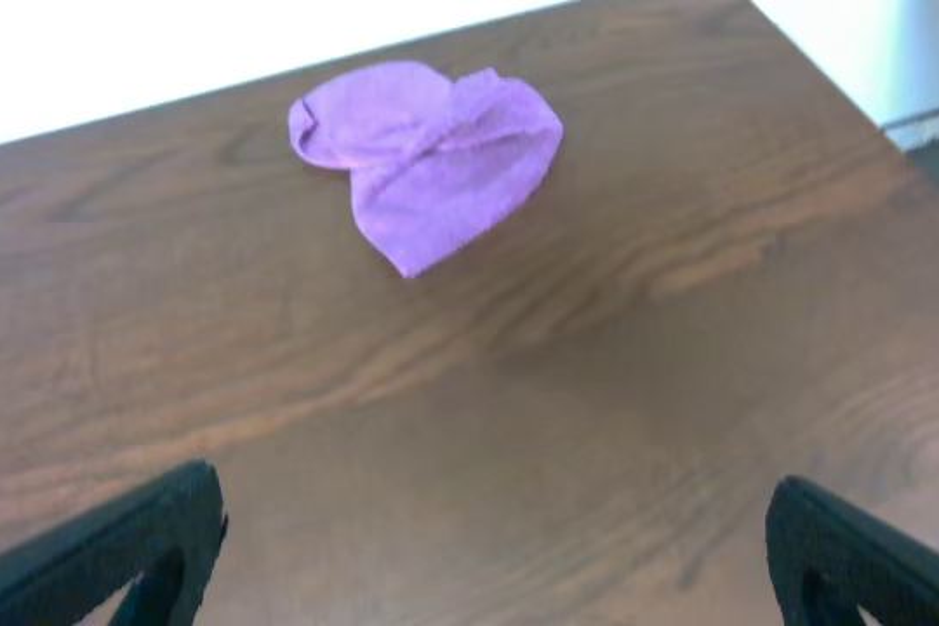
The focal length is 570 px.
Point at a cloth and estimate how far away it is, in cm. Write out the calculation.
Position in the image: (446, 145)
Edge pixels: (352, 198), (502, 76)
Size in pixels = √((502 - 352)² + (198 - 76)²) = 193 px
Real size ≈ 16.8 cm
Depth = focal length × real size / size in pixels = 570 × 16.8 / 193 = 49.6 cm
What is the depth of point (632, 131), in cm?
50.0
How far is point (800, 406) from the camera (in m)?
0.377
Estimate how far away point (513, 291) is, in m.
0.423
